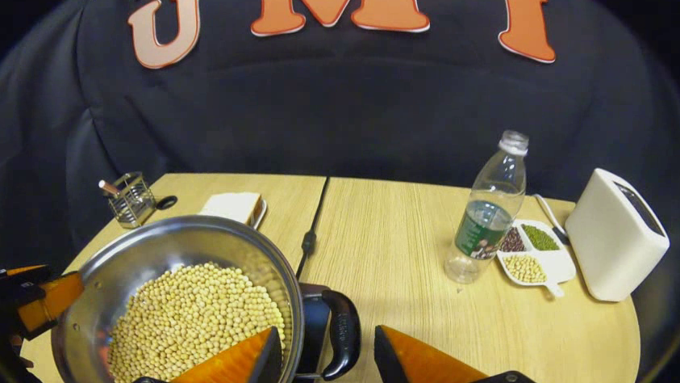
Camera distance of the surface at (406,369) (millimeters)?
83
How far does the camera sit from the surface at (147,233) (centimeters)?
24.3
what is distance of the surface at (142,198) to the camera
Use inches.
18.3
